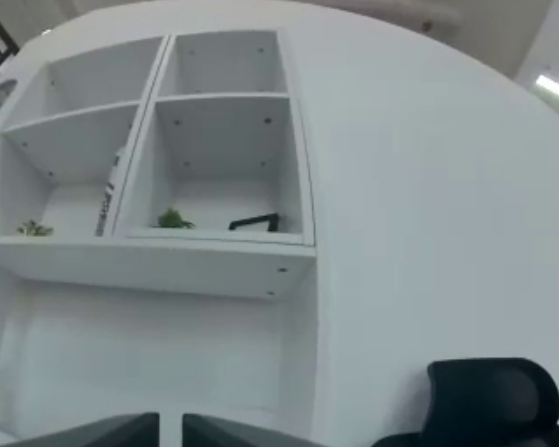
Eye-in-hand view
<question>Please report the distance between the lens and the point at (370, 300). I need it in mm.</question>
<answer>Maybe 573 millimetres.</answer>
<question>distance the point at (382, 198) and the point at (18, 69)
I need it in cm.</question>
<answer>My estimate is 114.4 centimetres.</answer>
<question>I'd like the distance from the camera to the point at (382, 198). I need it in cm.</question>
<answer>71.2 centimetres.</answer>
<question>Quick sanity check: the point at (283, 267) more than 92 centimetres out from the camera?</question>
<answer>No</answer>
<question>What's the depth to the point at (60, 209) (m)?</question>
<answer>Somewhere near 0.595 metres.</answer>
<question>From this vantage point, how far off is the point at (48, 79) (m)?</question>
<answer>0.590 metres.</answer>
